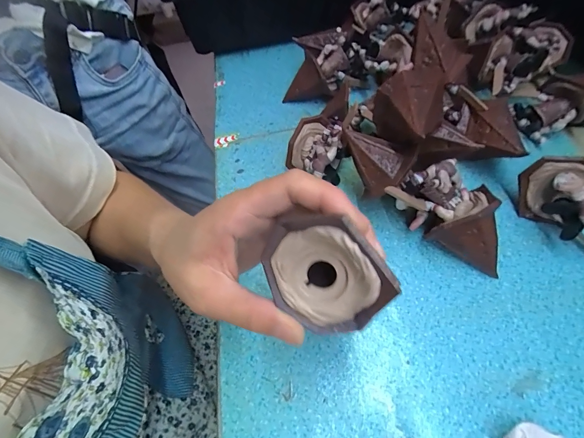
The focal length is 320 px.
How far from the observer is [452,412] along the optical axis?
220 mm

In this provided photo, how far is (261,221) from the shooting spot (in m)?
0.17

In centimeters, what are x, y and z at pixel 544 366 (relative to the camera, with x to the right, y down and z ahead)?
(18.5, 10.8, 23.1)

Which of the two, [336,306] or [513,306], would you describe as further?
[513,306]

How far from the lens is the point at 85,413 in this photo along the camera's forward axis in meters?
0.18

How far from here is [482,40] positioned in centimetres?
38.8

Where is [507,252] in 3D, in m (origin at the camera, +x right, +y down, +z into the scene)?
(0.191, 0.030, 0.282)

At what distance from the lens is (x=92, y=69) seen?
40.1 cm

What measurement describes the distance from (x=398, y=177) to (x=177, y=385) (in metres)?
0.33

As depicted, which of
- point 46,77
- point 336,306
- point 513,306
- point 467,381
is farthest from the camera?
point 46,77

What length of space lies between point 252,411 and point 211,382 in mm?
194

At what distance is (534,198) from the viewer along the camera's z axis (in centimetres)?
29.0

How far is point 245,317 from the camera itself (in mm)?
167

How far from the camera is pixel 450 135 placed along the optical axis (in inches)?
11.42

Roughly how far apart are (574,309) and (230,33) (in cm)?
55.3

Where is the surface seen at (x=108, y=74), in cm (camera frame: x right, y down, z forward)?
(-24.2, -19.1, 41.9)

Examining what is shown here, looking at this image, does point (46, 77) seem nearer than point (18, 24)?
No

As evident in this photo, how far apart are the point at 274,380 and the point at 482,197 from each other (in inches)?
8.92

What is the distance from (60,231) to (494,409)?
337 millimetres

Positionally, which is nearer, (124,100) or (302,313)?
(302,313)

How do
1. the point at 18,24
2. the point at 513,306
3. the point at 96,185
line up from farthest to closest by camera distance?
1. the point at 18,24
2. the point at 96,185
3. the point at 513,306

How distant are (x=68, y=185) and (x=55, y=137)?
41 millimetres

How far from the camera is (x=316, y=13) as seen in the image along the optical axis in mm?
464
